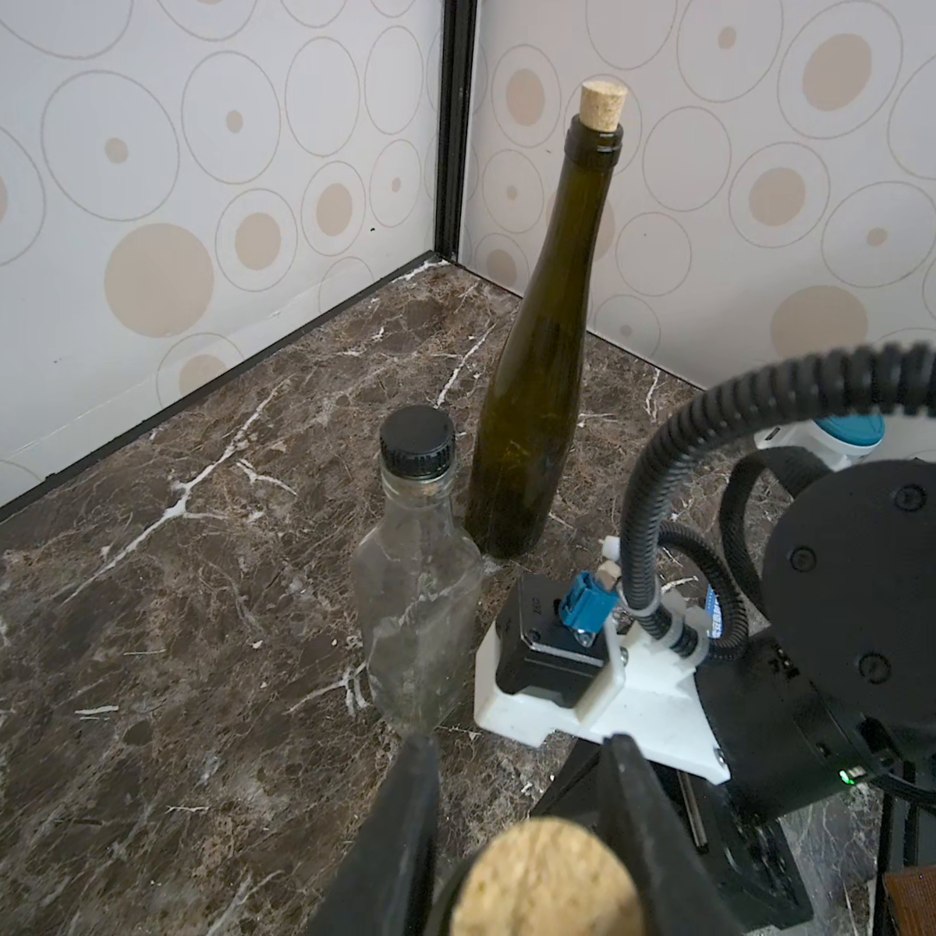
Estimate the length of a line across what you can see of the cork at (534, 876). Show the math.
Physical size ~ 2.0 cm
Edges: (466, 876), (630, 876)
Size in the image = 630 - 466 = 164 px
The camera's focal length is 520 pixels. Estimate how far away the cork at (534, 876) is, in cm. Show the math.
Distance from the camera = focal length * physical size / size in the image = 520 * 2.0 / 164 = 6.3 cm
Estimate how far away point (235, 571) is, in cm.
43.7
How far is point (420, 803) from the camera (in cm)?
7.1
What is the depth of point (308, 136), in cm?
56.8
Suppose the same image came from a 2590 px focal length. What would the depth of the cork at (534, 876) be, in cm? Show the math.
Distance from the camera = focal length * physical size / size in the image = 2590 * 2.0 / 164 = 31.6 cm
